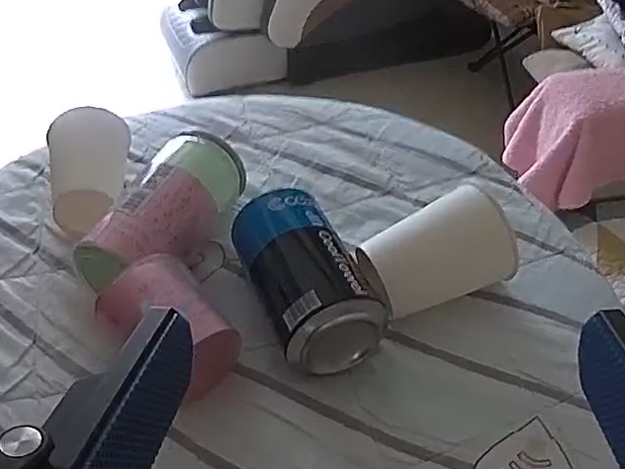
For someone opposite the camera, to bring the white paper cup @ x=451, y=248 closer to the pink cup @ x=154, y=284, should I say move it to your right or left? Right
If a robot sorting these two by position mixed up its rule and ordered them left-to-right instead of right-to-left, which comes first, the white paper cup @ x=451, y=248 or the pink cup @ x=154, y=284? The pink cup
